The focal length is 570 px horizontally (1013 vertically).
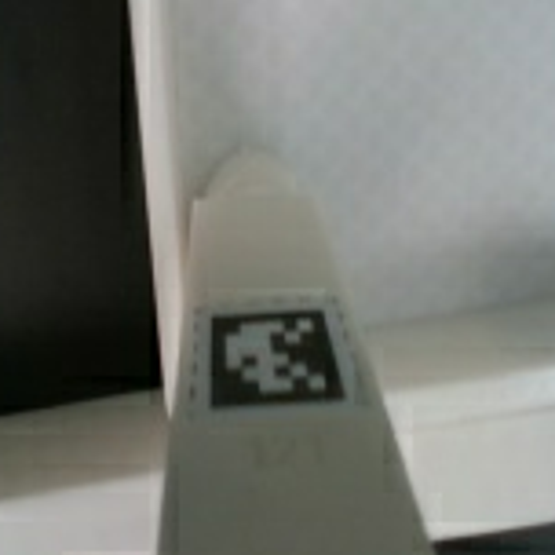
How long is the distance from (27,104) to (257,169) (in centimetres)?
6.6

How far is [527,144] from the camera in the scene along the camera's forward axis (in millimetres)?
172

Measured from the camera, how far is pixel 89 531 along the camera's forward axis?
0.15m

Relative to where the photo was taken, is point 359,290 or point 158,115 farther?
point 359,290

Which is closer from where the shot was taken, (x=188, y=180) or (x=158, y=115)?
(x=158, y=115)

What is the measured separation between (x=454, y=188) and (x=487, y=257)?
0.02 m

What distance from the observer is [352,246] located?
0.568 feet

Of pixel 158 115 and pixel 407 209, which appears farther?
pixel 407 209

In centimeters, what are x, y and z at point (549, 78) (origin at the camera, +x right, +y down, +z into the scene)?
(7.6, -3.1, 16.8)

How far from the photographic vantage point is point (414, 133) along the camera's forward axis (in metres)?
0.17

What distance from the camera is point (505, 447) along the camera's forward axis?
16.2cm

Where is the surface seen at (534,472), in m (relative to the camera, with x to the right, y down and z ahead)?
(0.071, 0.031, 0.164)

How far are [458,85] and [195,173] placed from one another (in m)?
0.07

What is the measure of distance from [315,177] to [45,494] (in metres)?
0.09

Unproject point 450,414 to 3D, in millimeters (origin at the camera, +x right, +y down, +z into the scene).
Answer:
(47, 21, 160)

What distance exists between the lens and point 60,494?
0.503ft

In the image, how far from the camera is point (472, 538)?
0.600 feet

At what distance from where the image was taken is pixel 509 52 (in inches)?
6.54

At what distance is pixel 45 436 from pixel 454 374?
0.12 m

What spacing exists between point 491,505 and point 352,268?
5.4 centimetres

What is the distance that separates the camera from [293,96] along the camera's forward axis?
0.16 m
